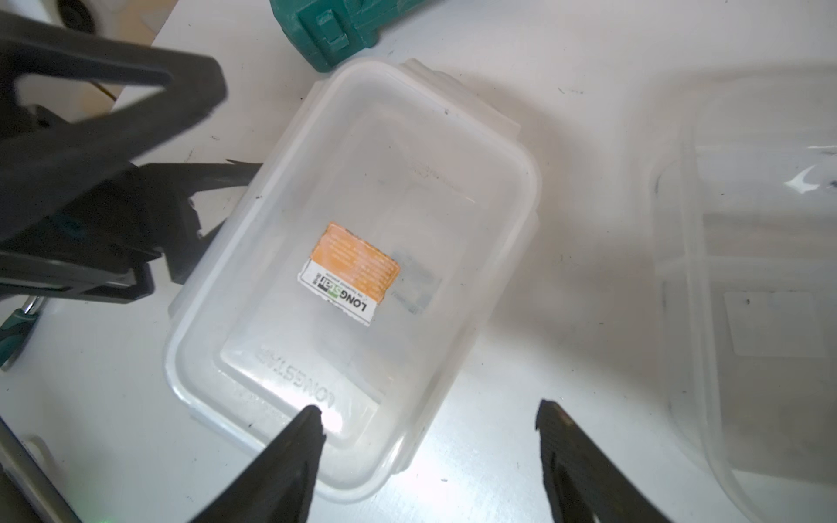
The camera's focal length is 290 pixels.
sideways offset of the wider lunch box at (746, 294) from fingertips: Right: 7.8 inches.
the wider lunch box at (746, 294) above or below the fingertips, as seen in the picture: Above.
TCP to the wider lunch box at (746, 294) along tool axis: 3.6 inches.
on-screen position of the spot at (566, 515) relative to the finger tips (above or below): Below.
